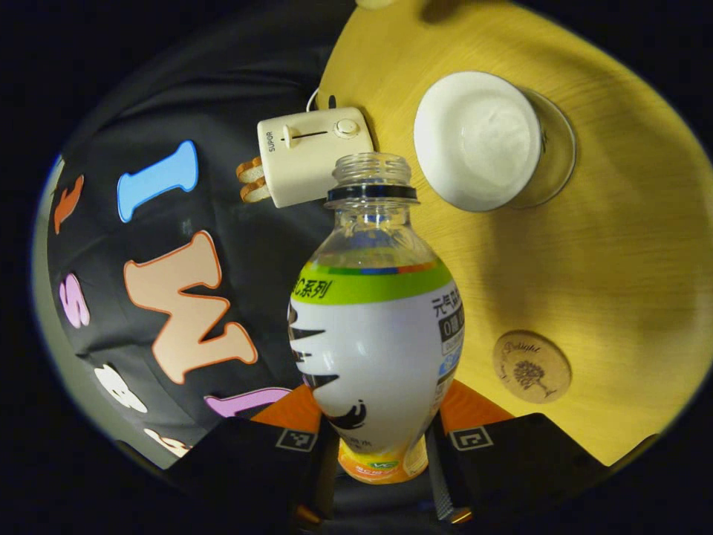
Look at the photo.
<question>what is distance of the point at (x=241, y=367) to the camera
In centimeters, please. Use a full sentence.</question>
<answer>From where the picture was taken, the point at (x=241, y=367) is about 50.0 cm away.</answer>
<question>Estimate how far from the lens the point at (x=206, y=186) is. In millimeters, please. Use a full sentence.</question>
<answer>The distance between the lens and the point at (x=206, y=186) is 504 mm.</answer>
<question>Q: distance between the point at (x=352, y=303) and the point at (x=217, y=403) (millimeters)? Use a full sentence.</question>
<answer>The point at (x=352, y=303) and the point at (x=217, y=403) sit about 682 mm from each other.</answer>
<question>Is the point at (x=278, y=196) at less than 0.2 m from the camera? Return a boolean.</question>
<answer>False</answer>
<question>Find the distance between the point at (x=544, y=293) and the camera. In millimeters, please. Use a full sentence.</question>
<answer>The distance between the lens and the point at (x=544, y=293) is 134 mm.</answer>
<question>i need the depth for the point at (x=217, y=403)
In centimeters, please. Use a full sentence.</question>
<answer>The point at (x=217, y=403) appears at a camera distance of 46.5 cm.</answer>
